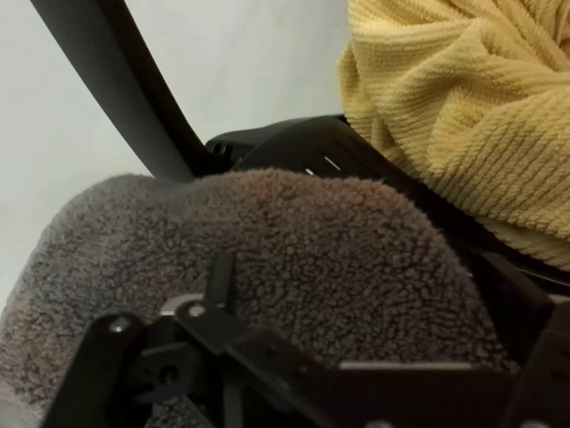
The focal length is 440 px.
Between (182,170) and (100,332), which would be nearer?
(100,332)

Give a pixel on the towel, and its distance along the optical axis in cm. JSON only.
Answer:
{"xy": [512, 119], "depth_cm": 23.9}

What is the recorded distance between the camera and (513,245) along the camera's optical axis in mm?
273

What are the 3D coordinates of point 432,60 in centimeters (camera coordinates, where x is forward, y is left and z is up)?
(30.3, -10.1, 10.6)

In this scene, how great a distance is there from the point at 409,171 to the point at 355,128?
0.079 meters

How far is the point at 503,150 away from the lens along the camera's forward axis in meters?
0.250

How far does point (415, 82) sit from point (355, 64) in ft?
0.308

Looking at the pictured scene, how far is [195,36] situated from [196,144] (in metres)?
0.923

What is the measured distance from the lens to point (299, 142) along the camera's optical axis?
1.079 feet

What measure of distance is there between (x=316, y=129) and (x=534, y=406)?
29.4cm

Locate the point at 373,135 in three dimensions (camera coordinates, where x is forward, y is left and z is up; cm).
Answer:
(39.0, -7.9, 7.0)

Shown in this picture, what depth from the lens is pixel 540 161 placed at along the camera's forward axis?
0.772ft

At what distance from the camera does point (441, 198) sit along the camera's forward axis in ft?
1.019

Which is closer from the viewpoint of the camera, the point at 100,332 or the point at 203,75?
the point at 100,332

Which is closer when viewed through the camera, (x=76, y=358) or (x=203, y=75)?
(x=76, y=358)

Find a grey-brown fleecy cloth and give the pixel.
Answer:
(280, 238)

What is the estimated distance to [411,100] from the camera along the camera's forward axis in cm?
33.0

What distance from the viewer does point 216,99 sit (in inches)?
44.76

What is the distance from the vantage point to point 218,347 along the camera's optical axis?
0.098m
